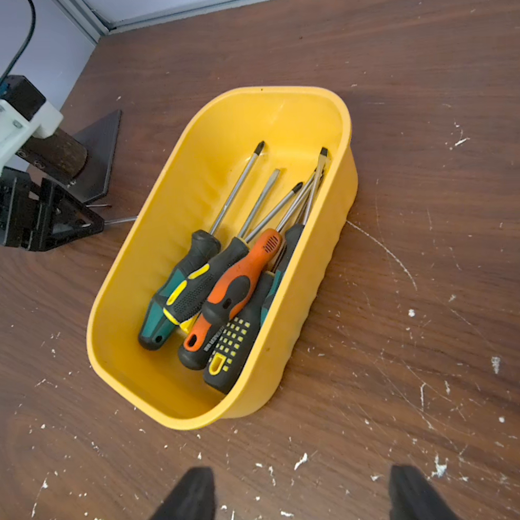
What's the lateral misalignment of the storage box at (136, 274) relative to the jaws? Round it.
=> left: 13 centimetres
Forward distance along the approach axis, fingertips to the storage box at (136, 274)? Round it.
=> 22 centimetres
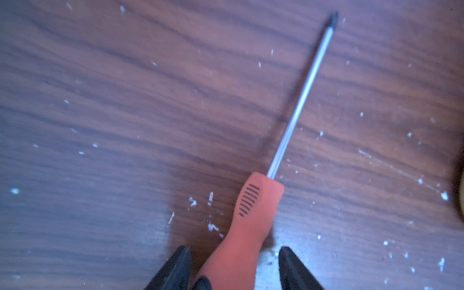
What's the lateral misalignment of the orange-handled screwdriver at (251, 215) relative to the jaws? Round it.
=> right: 1 centimetre
